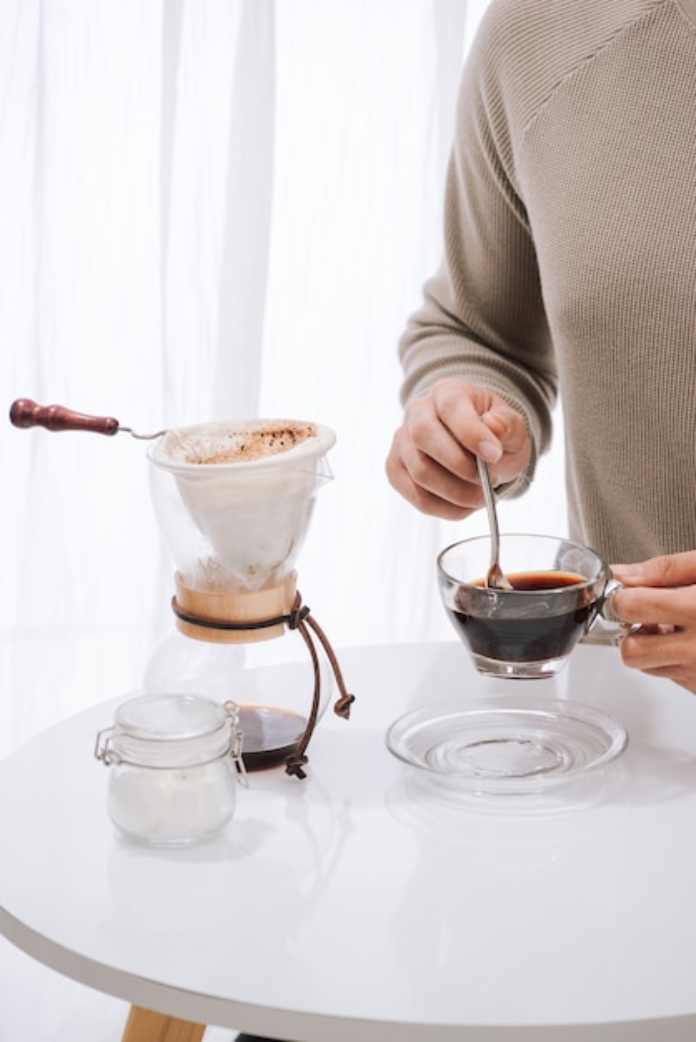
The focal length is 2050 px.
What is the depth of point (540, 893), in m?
1.077
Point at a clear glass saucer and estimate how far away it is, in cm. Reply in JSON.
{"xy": [507, 743], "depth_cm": 125.9}
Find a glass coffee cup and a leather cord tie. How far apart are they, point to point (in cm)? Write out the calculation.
Glass coffee cup: at (526, 606), depth ≈ 117.5 cm
Leather cord tie: at (308, 636), depth ≈ 121.3 cm
Gap across the image ≈ 12.7 cm
Depth gap = 121.3 − 117.5 = 3.8 cm
Straight-line distance = √(gap across the image² + depth gap²) = √(12.7² + 3.8²) = 13.3 cm
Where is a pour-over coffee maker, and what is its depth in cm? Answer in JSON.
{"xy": [237, 573], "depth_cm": 119.3}
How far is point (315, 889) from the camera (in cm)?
108.6
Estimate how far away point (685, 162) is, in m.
1.422
